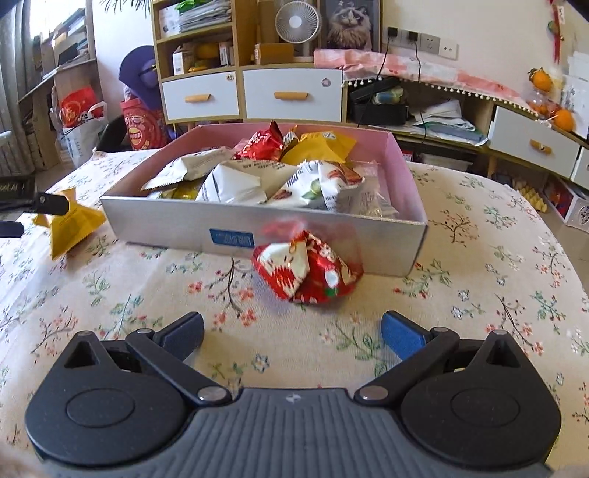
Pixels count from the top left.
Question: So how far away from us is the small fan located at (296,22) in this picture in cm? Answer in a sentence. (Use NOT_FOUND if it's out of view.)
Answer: The camera is separated from the small fan located at (296,22) by 76.0 centimeters.

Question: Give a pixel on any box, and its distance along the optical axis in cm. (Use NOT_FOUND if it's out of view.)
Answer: (176,226), 18.8 centimeters

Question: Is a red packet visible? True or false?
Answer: true

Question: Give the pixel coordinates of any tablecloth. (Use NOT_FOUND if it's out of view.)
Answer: (478,294)

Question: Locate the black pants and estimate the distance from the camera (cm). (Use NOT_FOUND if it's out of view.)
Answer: NOT_FOUND

